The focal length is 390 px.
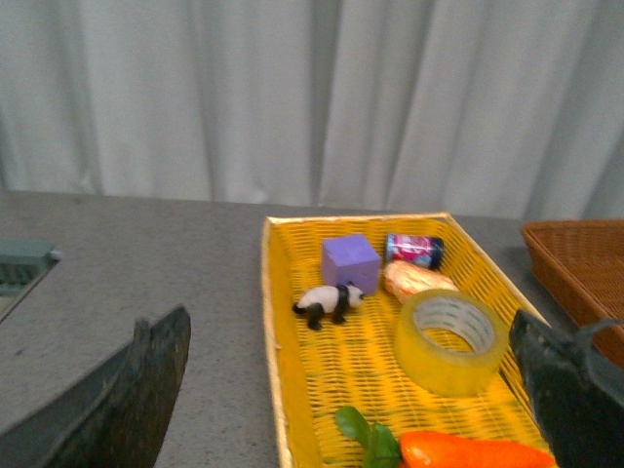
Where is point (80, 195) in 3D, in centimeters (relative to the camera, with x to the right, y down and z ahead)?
(-42.8, -8.3, 71.6)

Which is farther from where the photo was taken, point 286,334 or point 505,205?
point 505,205

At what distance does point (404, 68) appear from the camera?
0.606 m

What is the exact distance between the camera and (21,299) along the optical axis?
489 mm

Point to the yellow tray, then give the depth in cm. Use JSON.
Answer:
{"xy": [271, 322], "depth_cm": 37.7}

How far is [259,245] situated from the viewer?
0.612 meters

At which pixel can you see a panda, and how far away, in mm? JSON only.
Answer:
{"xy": [327, 304], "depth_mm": 450}

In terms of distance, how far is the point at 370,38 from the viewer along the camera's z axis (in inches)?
22.08

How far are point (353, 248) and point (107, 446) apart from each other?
0.441 meters

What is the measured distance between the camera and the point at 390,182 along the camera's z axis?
27.77 inches

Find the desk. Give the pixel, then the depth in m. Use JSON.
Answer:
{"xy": [146, 253], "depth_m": 0.578}

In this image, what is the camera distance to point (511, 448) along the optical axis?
12.82 inches

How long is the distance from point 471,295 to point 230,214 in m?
0.412

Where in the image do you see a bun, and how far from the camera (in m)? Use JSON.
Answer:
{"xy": [415, 280], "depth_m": 0.472}

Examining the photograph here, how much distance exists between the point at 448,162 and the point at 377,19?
10.25 inches

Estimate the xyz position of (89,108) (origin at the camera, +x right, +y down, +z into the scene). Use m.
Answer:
(-0.371, -0.219, 0.643)

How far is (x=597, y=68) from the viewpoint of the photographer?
61.9cm

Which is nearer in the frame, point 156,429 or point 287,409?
point 156,429

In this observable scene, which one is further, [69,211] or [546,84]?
[69,211]

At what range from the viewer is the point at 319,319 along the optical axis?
1.486 ft

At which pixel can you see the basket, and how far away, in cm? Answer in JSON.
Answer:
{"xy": [575, 263], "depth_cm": 59.9}

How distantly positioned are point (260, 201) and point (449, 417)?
48.8 cm

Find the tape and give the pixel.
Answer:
(451, 342)
